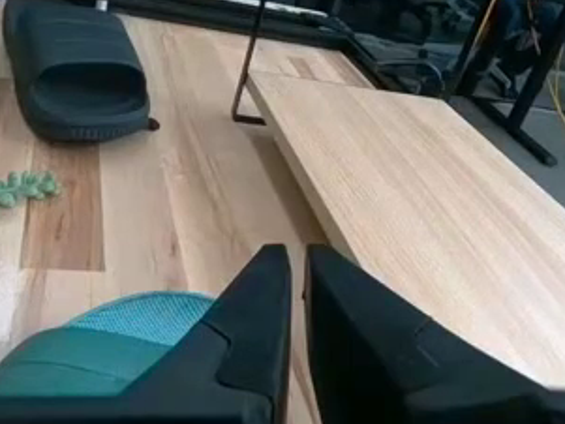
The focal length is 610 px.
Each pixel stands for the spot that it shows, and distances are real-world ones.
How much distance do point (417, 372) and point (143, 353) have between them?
17.0 cm

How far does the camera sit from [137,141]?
17.74 inches

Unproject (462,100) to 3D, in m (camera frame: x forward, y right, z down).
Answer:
(3.695, 1.079, -0.679)

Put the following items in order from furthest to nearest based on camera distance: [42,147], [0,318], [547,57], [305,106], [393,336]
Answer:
1. [547,57]
2. [305,106]
3. [42,147]
4. [0,318]
5. [393,336]

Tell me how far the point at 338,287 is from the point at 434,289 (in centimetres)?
23.6

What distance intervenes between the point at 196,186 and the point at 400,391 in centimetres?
36.9

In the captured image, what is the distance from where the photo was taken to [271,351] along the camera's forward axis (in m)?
0.07

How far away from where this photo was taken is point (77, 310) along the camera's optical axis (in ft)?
0.98

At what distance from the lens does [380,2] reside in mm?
3705

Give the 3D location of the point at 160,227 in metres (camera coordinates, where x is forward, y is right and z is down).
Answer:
(0.373, -0.076, 0.009)

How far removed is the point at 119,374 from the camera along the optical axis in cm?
20.8

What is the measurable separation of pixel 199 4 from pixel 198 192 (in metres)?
0.43

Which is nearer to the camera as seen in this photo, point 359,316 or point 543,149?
point 359,316

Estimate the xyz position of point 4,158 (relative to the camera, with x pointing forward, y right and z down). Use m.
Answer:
(0.384, -0.182, -0.035)

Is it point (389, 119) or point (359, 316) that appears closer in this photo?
point (359, 316)

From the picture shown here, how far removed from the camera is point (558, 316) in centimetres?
32.4

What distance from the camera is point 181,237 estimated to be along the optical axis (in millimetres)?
370

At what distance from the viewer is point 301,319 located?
335mm

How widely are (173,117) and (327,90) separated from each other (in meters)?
0.13

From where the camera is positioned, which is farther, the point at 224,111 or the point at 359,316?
the point at 224,111

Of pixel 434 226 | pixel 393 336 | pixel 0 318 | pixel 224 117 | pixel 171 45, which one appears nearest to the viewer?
pixel 393 336

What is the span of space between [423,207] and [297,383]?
13.9 centimetres

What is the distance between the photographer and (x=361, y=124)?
1.524 feet
